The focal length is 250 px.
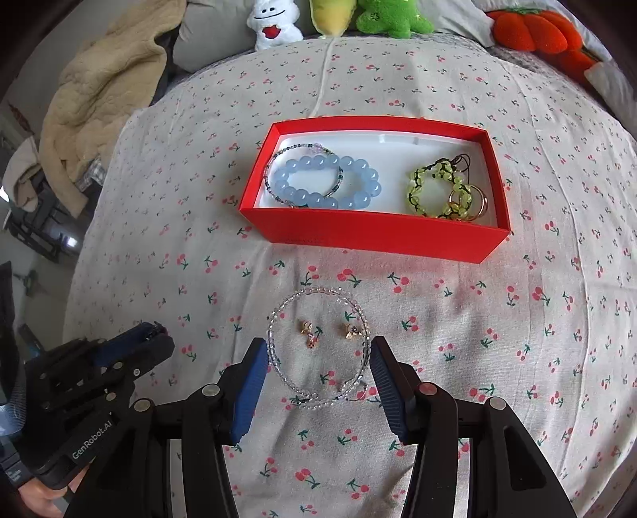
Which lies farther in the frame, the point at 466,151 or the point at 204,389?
the point at 466,151

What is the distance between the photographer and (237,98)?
28.9cm

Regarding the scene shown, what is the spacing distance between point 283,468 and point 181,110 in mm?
549

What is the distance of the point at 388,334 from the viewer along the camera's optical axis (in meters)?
0.159

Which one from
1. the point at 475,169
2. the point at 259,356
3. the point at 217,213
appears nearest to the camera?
the point at 259,356

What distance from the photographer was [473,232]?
4.84 inches

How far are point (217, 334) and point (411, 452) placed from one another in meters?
0.169

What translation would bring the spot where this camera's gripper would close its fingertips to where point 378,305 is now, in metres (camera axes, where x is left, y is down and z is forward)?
(-0.040, -0.019, 0.037)

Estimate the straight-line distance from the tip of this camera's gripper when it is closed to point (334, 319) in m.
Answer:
0.044

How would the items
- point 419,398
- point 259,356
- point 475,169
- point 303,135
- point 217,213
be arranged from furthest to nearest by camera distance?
point 217,213 > point 303,135 > point 475,169 > point 259,356 > point 419,398

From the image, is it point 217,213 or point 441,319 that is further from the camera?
point 217,213

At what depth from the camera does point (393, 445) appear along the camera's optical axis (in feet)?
0.422

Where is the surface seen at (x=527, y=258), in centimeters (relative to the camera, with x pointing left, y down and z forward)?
(-16.9, -1.8, 14.7)

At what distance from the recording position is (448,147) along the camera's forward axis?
151mm

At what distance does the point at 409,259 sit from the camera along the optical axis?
173 mm

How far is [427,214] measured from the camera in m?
0.144

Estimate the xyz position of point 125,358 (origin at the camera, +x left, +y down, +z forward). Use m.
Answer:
(0.122, 0.049, 0.112)

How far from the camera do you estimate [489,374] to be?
129mm

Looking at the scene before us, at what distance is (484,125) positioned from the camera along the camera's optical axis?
196 mm

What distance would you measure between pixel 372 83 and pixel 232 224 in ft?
0.827

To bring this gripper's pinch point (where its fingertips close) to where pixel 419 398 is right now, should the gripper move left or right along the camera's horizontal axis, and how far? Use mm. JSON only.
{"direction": "right", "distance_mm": 32}

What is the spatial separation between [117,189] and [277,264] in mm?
467

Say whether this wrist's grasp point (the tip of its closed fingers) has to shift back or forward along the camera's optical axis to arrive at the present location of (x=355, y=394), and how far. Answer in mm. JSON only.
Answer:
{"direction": "forward", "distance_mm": 21}

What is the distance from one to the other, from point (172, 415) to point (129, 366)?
3.14 inches

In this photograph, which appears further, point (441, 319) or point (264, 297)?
point (264, 297)

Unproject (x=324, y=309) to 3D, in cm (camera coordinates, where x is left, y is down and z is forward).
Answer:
(-0.3, 2.1, 17.5)

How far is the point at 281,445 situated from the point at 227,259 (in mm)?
156
